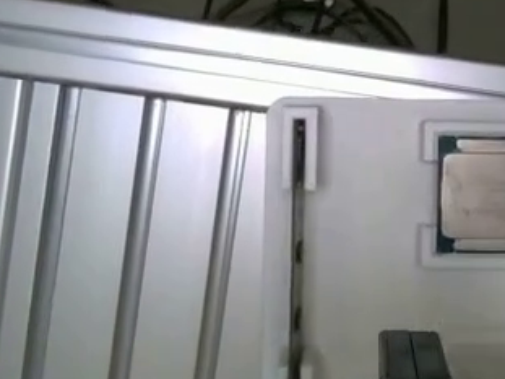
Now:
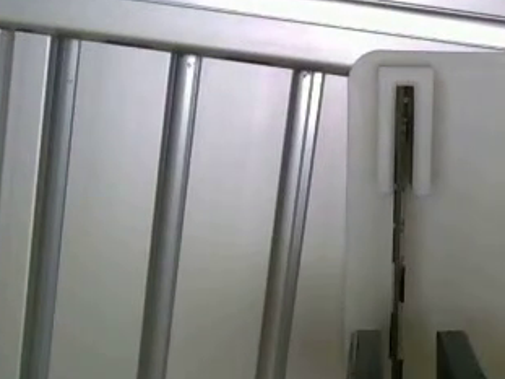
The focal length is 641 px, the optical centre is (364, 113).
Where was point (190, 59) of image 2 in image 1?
[157, 101]
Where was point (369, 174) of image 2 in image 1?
[279, 180]
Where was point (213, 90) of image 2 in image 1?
[174, 123]
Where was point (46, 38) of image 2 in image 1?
[56, 86]
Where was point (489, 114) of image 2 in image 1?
[360, 139]
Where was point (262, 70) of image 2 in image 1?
[208, 109]
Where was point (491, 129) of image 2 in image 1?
[361, 148]
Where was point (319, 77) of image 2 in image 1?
[247, 113]
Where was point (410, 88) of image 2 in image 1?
[302, 121]
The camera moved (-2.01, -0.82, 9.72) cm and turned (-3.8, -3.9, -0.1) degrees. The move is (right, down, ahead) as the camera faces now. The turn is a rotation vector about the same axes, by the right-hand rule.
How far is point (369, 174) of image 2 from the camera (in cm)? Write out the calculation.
Same point in image 1: (279, 180)
Lens distortion: small
Without the rotation = (279, 180) rotated by (3.8, 3.9, 0.1) degrees = (323, 137)
Shift in x = 323 - 369 = -46 px
Pixels from centre = 323 - 364 = -41 px
Depth = (focal length × move right - pixels from centre × move ahead) / shift = (641 × (-2.01) - (-41) × 9.72) / (-46) = (-1288.41 - (-398.52)) / (-46) = -889.89 / (-46) = 19.3 cm
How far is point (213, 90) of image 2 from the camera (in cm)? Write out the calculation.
Same point in image 1: (174, 123)
Lens distortion: small
Without the rotation = (174, 123) rotated by (3.8, 3.9, 0.1) degrees = (220, 80)
Shift in y = 80 - 90 = -10 px
Pixels from centre = 80 - 113 = -33 px
Depth = (focal length × move down - pixels from centre × move ahead) / shift = (641 × (-0.82) - (-33) × 9.72) / (-10) = (-525.62 - (-320.76)) / (-10) = -204.86 / (-10) = 20.5 cm
